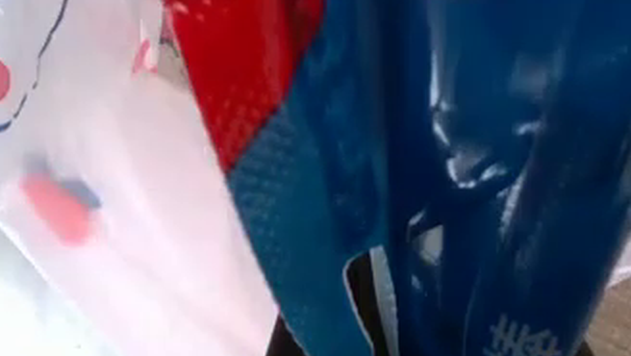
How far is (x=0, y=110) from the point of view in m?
0.155

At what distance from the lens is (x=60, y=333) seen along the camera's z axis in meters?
1.470

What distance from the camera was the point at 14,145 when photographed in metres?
0.163

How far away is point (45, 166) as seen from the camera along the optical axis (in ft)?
0.571

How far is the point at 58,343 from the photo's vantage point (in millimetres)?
1478

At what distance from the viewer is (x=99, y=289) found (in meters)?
0.183

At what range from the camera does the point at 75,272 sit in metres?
0.179

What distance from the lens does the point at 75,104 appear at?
0.593 ft

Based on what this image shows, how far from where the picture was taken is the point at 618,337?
223 mm
